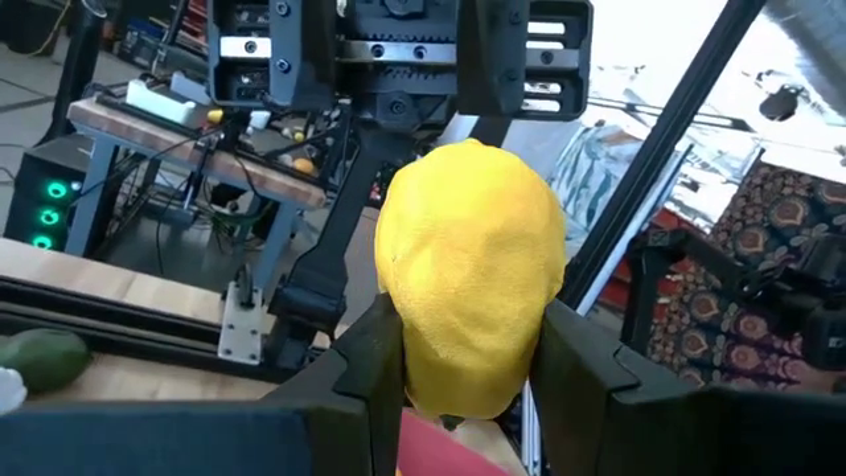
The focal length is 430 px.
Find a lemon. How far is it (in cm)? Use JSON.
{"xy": [471, 217], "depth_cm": 8.7}
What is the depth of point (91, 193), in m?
1.330
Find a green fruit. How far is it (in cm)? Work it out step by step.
Location: (45, 352)
Endpoints: (46, 329), (46, 392)
Apparent span = 392 - 329 = 63 px
Physical span ≈ 5.6 cm
Depth = focal length * physical span / apparent span = 430 * 5.6 / 63 = 38.2 cm
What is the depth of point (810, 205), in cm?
163.3
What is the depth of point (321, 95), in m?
0.180
